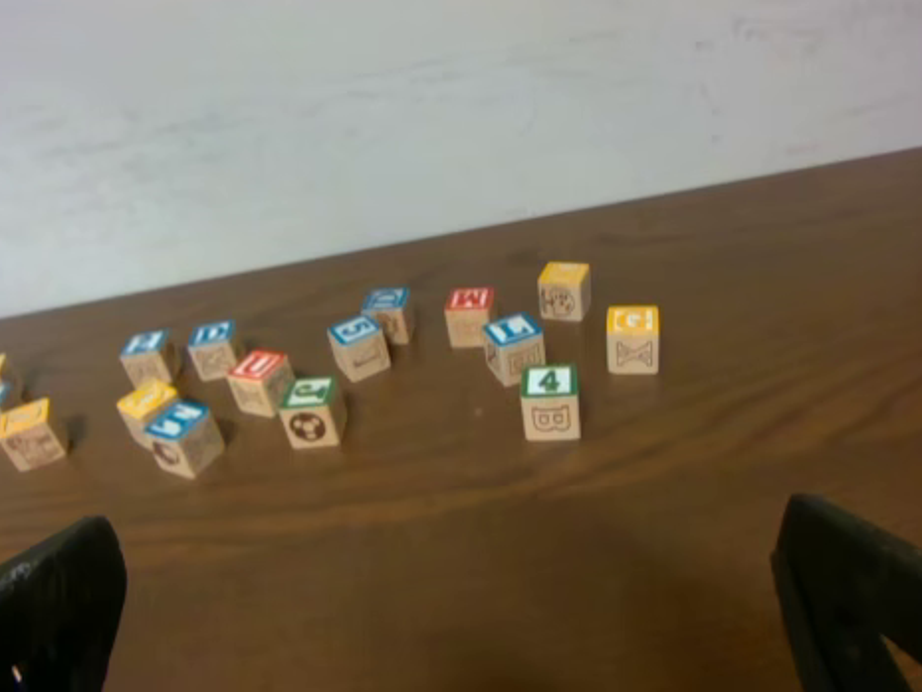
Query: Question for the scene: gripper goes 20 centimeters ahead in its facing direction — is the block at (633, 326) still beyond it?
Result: Yes.
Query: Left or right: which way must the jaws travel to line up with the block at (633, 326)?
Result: Right.
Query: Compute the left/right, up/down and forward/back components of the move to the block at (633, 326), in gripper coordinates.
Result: Right 0.115 meters, down 0.084 meters, forward 0.277 meters.
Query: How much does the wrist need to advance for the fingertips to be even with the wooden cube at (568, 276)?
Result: About 0.351 meters.
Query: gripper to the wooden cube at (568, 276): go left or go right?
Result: Right.
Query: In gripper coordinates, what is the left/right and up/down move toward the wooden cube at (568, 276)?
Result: Right 0.089 meters, down 0.079 meters.
